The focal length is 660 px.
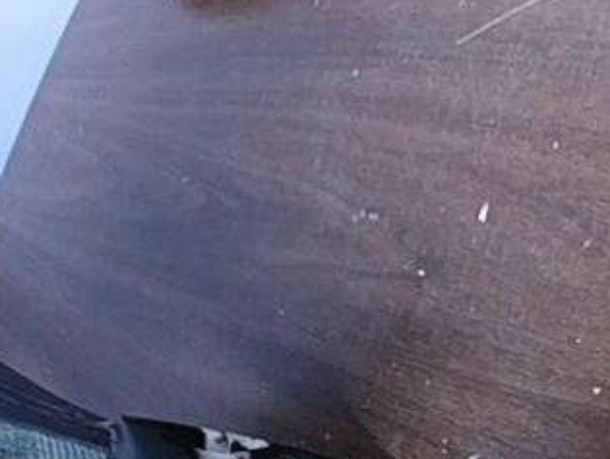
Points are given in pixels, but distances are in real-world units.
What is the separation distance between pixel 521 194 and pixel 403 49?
66 millimetres

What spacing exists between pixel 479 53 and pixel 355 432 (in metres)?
0.106

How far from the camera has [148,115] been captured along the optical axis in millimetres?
290

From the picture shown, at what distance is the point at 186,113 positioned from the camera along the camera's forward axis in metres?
0.266

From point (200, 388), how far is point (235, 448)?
8.0 cm

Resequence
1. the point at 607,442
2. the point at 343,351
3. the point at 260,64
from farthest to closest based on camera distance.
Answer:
the point at 260,64 → the point at 343,351 → the point at 607,442

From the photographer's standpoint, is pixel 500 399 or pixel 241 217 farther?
pixel 241 217

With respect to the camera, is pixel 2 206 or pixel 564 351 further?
pixel 2 206

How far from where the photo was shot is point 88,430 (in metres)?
0.134

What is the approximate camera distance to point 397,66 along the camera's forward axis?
191 millimetres

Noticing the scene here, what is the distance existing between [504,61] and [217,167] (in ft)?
0.372

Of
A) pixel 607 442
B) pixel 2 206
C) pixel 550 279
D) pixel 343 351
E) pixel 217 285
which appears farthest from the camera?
pixel 2 206

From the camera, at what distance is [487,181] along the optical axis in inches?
6.19

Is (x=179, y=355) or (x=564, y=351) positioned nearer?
(x=564, y=351)

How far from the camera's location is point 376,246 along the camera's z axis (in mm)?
175

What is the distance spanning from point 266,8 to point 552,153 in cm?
14.7

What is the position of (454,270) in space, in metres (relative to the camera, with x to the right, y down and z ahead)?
(0.036, 0.010, 0.155)

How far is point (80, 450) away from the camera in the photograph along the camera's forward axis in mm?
128

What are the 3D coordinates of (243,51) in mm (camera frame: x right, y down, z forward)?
(-25, -70, 252)

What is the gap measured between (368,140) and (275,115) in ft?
0.153

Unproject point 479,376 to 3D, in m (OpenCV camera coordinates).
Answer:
(0.039, 0.033, 0.141)

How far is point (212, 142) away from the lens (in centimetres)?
24.5

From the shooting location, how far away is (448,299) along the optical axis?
0.504 feet
